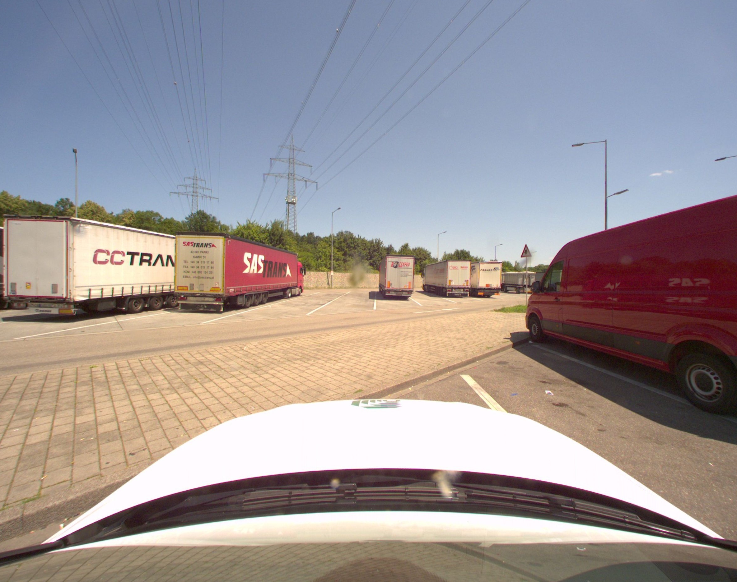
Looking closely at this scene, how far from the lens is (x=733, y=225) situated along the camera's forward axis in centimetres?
333

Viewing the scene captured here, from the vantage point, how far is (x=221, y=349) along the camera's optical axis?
6.32 metres

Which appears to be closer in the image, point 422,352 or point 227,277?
point 422,352

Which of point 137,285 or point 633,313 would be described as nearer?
point 633,313

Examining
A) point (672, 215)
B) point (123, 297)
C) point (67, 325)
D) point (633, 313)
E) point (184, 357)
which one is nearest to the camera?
point (672, 215)

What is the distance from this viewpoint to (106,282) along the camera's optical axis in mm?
13050

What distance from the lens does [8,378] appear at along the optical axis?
449cm

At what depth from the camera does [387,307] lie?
68.1 ft

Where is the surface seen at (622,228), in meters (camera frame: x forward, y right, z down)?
(5.01, 4.28, -1.03)

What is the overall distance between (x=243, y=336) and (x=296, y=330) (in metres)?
1.65

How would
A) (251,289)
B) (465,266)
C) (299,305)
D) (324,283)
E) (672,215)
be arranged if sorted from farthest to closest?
(324,283), (465,266), (299,305), (251,289), (672,215)

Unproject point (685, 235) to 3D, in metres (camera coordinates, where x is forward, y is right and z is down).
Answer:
(3.87, 4.13, -0.71)

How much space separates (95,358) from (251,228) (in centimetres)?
4092

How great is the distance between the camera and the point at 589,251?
5859 mm

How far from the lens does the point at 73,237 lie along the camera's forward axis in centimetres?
1159

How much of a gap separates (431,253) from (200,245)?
2468 inches

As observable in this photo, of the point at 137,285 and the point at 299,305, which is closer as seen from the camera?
the point at 137,285

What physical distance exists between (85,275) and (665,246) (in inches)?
683

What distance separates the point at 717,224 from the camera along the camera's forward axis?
3.48 meters

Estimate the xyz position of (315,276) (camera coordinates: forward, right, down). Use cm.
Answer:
(4721, -821, -229)

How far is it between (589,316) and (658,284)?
5.23 ft

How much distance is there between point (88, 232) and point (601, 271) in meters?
16.9

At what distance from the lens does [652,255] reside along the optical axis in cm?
433
